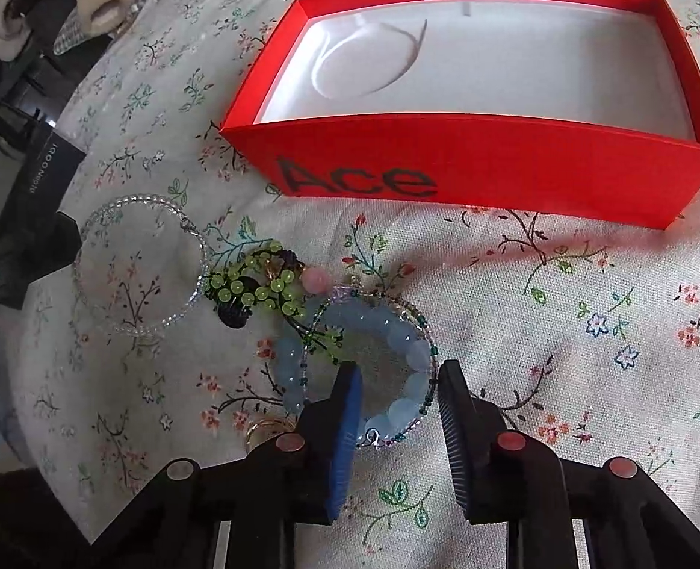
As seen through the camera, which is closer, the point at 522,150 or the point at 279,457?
the point at 279,457

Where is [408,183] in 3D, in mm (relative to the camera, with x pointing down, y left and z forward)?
(-39, -22, 140)

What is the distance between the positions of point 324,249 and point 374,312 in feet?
0.129

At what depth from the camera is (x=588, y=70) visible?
10.2 centimetres

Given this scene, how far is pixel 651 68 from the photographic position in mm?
87

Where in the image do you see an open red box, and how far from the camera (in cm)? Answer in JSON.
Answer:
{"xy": [477, 167], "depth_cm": 11.5}

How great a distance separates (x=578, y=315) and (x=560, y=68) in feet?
0.315

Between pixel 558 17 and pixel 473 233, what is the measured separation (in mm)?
106

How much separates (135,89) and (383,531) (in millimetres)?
382

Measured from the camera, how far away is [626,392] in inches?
4.14

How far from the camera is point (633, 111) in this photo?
9.0cm

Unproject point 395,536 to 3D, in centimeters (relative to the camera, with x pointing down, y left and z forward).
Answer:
(9.5, -1.4, 11.5)

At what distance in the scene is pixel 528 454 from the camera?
0.068 meters

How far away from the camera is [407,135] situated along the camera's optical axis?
10.9 cm

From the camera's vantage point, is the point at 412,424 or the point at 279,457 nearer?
the point at 279,457

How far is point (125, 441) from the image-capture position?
0.575ft

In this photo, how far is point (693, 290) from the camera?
0.327 feet

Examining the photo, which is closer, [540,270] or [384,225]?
[540,270]

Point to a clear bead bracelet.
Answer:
(138,264)

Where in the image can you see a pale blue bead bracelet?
(405, 371)
